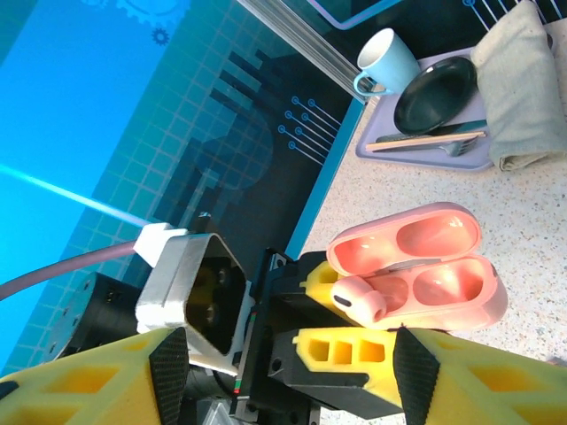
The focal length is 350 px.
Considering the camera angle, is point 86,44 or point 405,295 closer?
point 405,295

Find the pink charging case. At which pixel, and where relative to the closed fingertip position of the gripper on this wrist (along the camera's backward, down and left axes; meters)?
[425, 266], offset (-0.041, -0.015, -0.053)

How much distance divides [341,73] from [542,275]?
60.6 centimetres

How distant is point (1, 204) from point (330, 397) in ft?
2.06

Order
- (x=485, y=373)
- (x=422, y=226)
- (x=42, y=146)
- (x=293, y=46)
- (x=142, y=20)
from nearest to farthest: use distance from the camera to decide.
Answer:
(x=485, y=373), (x=422, y=226), (x=42, y=146), (x=142, y=20), (x=293, y=46)

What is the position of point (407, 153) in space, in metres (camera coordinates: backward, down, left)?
(-0.607, -0.110, -0.215)

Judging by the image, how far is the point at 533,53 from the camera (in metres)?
0.45

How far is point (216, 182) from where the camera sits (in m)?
0.72

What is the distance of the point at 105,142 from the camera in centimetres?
61.3

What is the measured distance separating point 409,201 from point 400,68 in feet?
0.85

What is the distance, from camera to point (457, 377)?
0.06 meters

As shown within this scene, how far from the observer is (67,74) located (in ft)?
1.89

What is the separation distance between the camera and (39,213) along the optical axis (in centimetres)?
57.7

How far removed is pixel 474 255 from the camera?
0.409 ft

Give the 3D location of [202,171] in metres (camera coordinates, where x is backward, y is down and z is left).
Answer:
(-0.702, -0.091, 0.166)

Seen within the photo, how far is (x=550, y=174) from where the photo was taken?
40.6 centimetres

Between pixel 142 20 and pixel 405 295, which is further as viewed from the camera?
pixel 142 20

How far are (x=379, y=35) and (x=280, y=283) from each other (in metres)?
0.62
